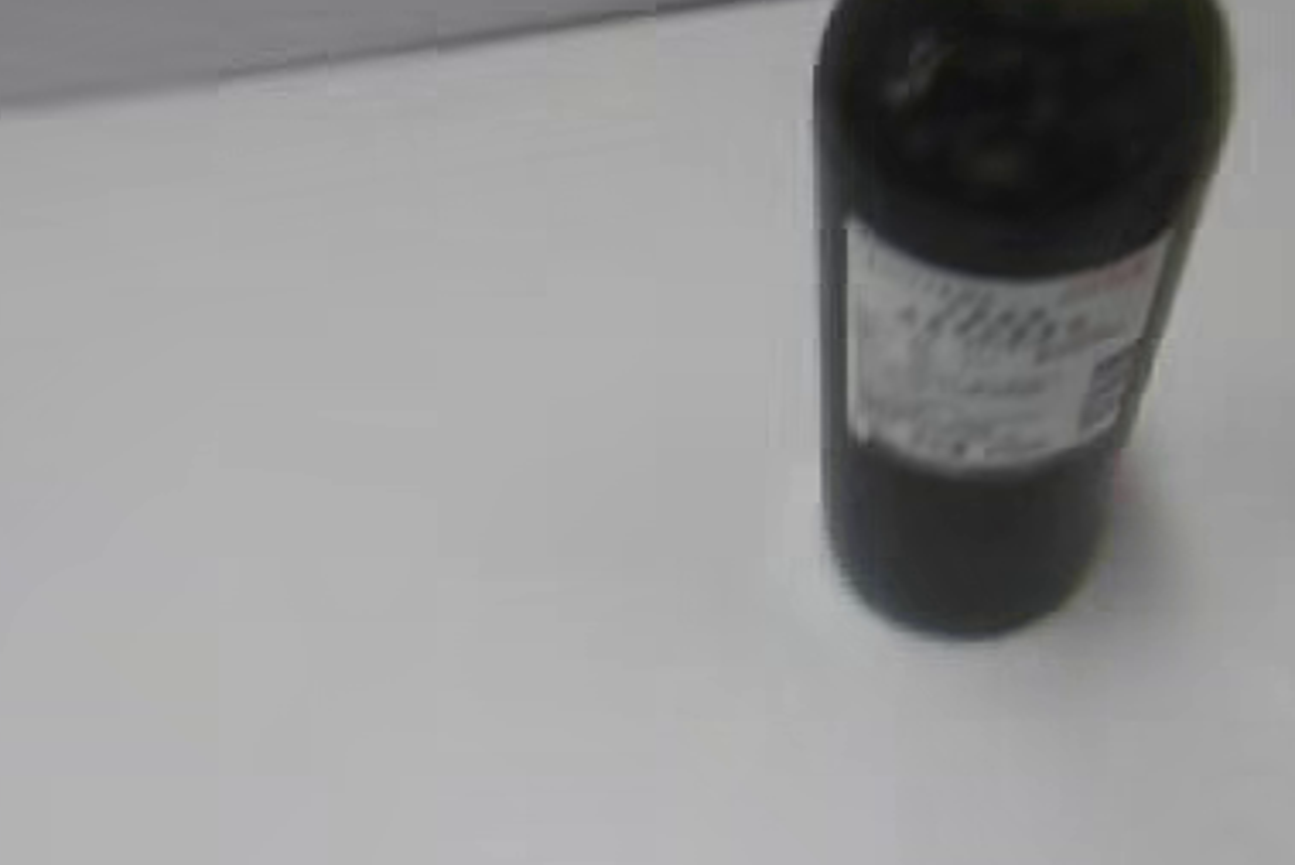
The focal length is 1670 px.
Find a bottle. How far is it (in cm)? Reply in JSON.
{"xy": [1023, 70], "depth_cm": 20.1}
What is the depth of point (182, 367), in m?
0.38
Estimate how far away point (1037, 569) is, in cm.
30.7
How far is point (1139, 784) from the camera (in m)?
0.32
